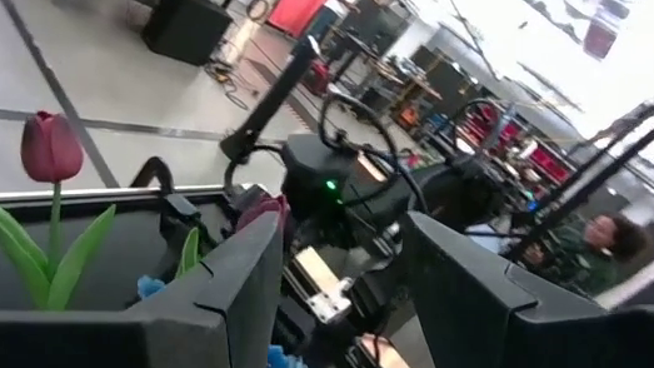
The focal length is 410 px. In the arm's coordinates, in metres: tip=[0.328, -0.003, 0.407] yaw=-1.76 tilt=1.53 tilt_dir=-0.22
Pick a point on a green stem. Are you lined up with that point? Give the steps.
Green stem: pixel (55, 213)
Going straight down, the gripper lands: below the picture
Offset right in the picture ≈ -0.100 m
Offset up in the picture ≈ 0.153 m
Picture right, in the arm's axes = (cos(yaw), sin(yaw)) = (cos(-1.76), sin(-1.76)) = (-0.188, -0.982)
Picture up, in the arm's axes = (-sin(yaw), cos(yaw)) = (0.982, -0.188)
Move = offset right × picture right + offset up × picture up = -0.100 × (-0.188, -0.982) + 0.153 × (0.982, -0.188) = (0.169, 0.069) m
New position = tip + move = (0.328, -0.003) + (0.169, 0.069) = (0.497, 0.066) m
Distance to move = √(0.169² + 0.069²) = 0.183 m
Lined up (within 0.02 m)? 0.183 ≥ 0.02, so no
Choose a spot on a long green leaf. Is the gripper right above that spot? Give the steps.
Long green leaf: pixel (5, 228)
Going straight down, the gripper lands: below the picture
Offset right in the picture ≈ -0.118 m
Offset up in the picture ≈ 0.136 m
Picture right, in the arm's axes = (cos(yaw), sin(yaw)) = (cos(-1.76), sin(-1.76)) = (-0.188, -0.982)
Picture up, in the arm's axes = (-sin(yaw), cos(yaw)) = (0.982, -0.188)
Move = offset right × picture right + offset up × picture up = -0.118 × (-0.188, -0.982) + 0.136 × (0.982, -0.188) = (0.156, 0.090) m
New position = tip + move = (0.328, -0.003) + (0.156, 0.090) = (0.484, 0.087) m
Distance to move = √(0.156² + 0.090²) = 0.180 m
Lined up (within 0.02 m)? 0.180 ≥ 0.02, so no
